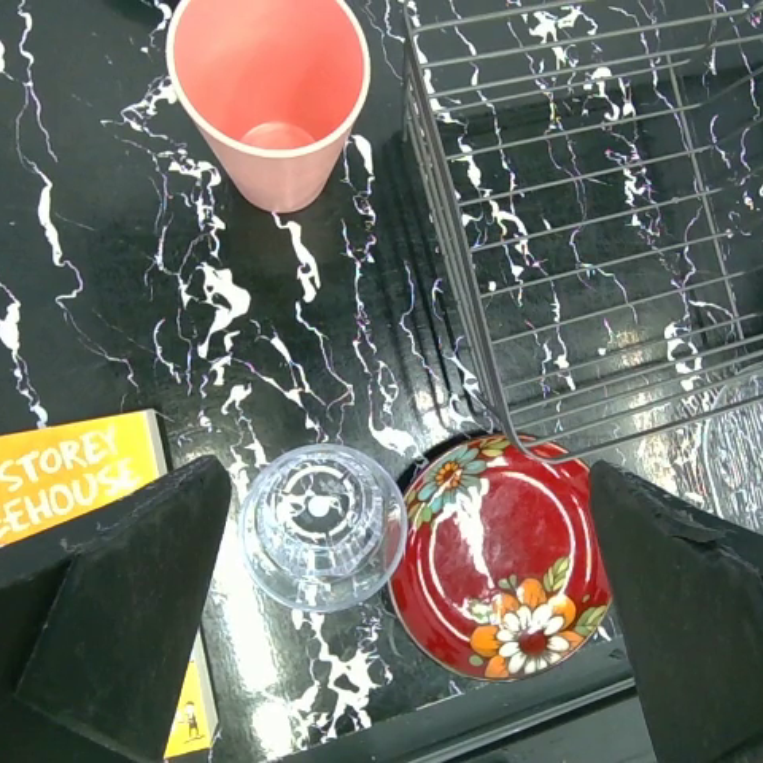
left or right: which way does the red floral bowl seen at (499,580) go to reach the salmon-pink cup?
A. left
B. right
A. left

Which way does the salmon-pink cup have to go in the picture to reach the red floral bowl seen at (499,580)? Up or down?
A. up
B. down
B. down

